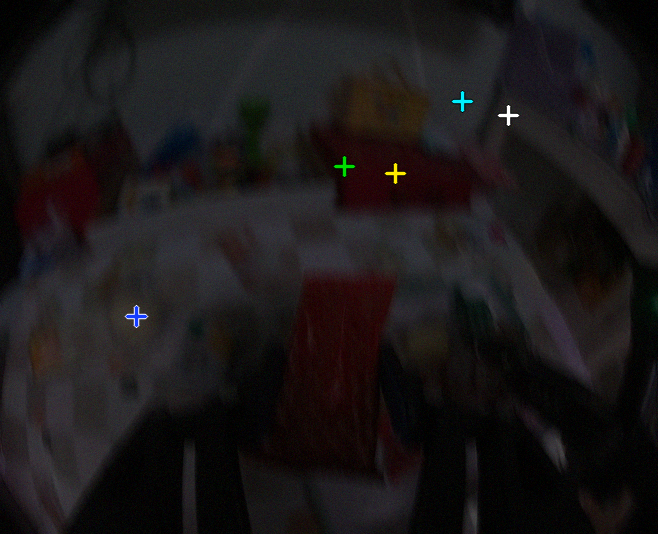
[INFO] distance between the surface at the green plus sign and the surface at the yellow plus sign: 0.101 meters
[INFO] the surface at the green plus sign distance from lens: 0.402 meters
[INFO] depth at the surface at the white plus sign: 0.486 meters
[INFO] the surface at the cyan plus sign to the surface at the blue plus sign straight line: 0.906 meters
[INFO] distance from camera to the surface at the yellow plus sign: 0.429 meters
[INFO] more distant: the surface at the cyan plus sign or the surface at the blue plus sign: the surface at the cyan plus sign
